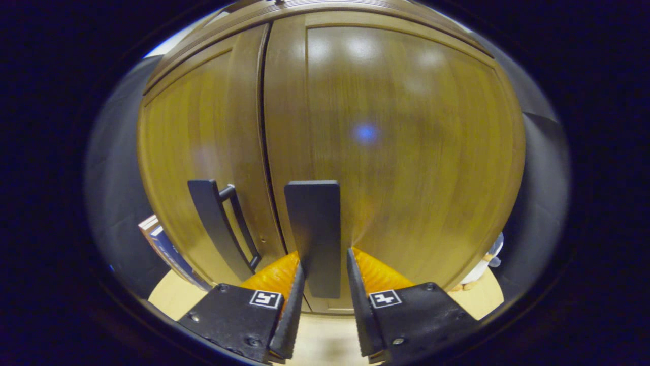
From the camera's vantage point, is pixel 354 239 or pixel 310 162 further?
pixel 354 239

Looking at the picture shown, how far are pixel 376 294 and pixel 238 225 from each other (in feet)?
0.460

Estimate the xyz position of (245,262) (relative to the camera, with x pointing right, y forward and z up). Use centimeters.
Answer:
(-7.0, 11.4, -7.4)

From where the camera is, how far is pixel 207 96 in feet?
0.299

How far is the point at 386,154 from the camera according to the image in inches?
4.03

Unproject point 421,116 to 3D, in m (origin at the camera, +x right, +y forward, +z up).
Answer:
(0.065, 0.087, 0.054)

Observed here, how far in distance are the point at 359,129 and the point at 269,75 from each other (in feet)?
0.260

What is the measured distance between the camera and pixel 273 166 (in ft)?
0.372

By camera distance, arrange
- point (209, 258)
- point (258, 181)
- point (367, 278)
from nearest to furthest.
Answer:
point (367, 278) → point (258, 181) → point (209, 258)

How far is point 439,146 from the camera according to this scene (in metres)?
0.094

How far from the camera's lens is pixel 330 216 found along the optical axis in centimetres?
9.5

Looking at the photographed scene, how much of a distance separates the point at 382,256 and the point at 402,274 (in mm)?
58

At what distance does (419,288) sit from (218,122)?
19.1 centimetres

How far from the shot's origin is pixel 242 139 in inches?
4.22

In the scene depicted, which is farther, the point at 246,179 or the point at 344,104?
the point at 246,179

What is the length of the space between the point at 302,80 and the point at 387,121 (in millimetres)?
65

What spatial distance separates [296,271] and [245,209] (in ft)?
0.250

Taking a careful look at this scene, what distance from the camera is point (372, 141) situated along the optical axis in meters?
0.100

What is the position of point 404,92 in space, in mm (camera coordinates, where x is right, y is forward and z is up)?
(52, 81, 71)

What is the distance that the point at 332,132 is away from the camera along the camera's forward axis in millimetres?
100

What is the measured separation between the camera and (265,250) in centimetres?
15.6

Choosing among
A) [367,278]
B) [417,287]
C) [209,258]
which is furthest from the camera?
[209,258]

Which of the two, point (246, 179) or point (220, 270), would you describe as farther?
point (220, 270)
